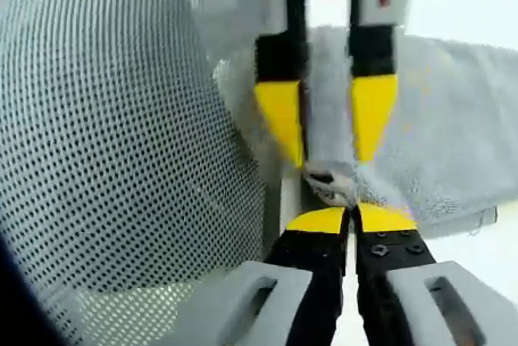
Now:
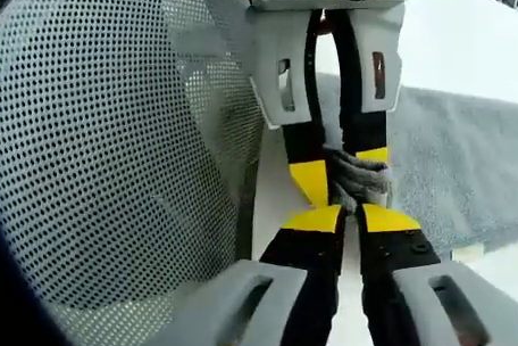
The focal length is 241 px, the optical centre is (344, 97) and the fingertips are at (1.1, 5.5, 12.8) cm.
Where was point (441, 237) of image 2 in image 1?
[483, 189]
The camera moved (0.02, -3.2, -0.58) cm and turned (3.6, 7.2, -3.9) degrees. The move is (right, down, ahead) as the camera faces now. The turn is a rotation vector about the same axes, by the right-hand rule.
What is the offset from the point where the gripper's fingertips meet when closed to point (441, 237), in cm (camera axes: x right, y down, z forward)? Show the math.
Same point in image 1: (483, 189)
Lens distortion: too large to triangulate
Depth by eye ≈ 16.8 cm
Right of the camera ≈ 8.2 cm
Down from the camera ≈ 11.9 cm
From the fingertips = (right, down, depth) − fingertips = (8.2, 11.9, 16.8) − (1.1, 5.5, 12.8) = (7.1, 6.4, 4.0) cm
Between the fingers? no
